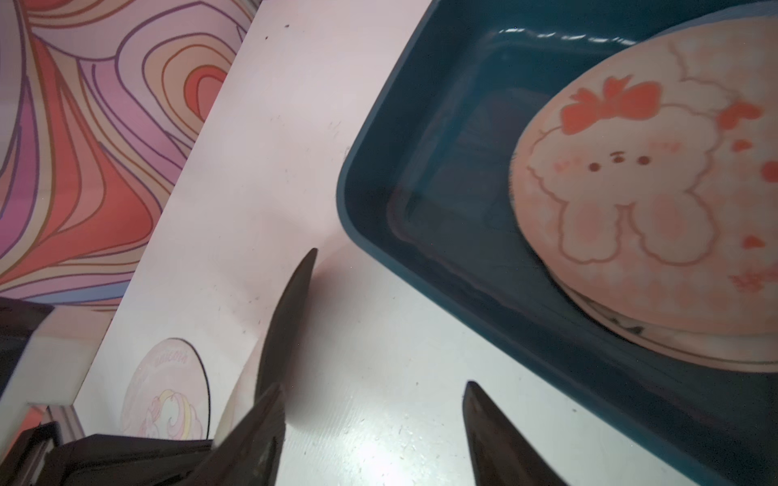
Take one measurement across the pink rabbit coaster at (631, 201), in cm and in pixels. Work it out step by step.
Real size ≈ 17.1 cm
Opposite edges: (644, 42), (644, 321)
Size in pixels = 321 − 42 = 279 px
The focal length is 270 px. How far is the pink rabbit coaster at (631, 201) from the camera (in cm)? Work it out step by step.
Depth = focal length × real size ÷ size in pixels = 270 × 17.1 ÷ 279 = 16.5 cm
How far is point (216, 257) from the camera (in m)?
0.360
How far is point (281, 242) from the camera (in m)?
0.320
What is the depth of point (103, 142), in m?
0.409
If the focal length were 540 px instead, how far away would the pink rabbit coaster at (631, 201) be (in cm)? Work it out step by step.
Depth = focal length × real size ÷ size in pixels = 540 × 17.1 ÷ 279 = 33.1 cm
